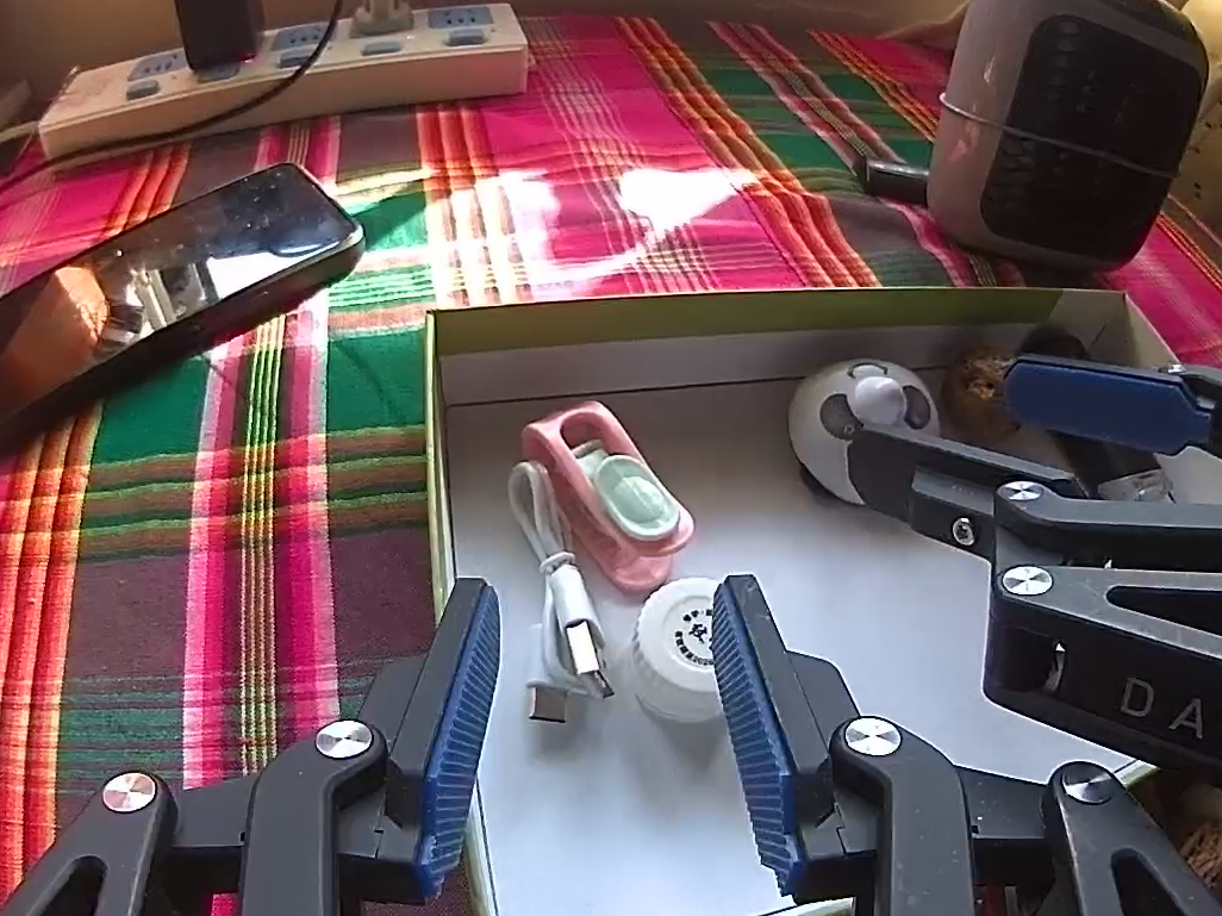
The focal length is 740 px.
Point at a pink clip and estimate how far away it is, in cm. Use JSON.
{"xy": [586, 453], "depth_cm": 17.3}
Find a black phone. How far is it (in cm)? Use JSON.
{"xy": [229, 259], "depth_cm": 22.2}
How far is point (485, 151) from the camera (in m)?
0.295
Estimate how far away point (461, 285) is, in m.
0.234
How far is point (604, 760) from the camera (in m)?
0.140
